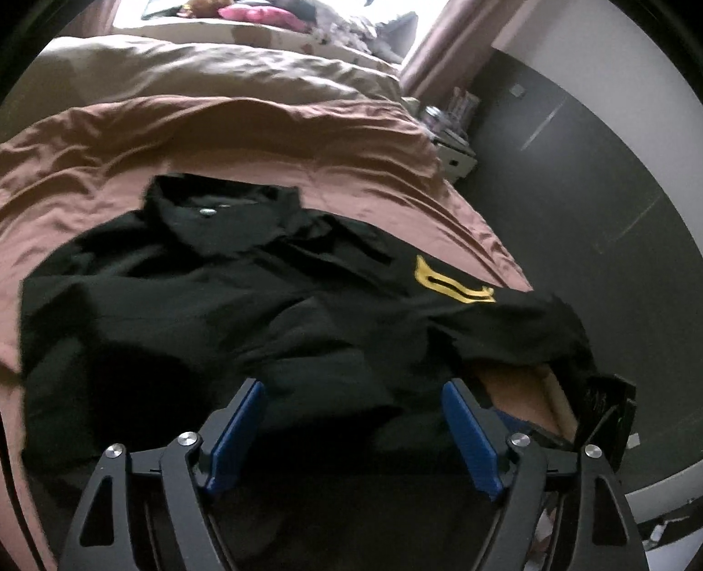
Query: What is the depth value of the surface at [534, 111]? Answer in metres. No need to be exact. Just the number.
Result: 1.06
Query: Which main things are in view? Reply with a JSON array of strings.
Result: ["black garment", "pinkish-brown bedding", "pillows", "curtain", "bedside table", "gripper fingers with blue pads"]
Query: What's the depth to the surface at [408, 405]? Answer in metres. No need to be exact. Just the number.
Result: 0.29
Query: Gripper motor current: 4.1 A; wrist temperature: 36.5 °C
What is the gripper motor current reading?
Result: 4.1 A
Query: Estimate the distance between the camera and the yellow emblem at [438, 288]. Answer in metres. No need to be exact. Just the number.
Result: 0.45
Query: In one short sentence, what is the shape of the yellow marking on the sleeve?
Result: It is a long, narrow outline with a pointed, flared end.
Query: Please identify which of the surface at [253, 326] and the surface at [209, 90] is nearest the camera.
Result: surface at [253, 326]
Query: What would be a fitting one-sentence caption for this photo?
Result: A robot gripper hovers over a garment spread out on a bed.
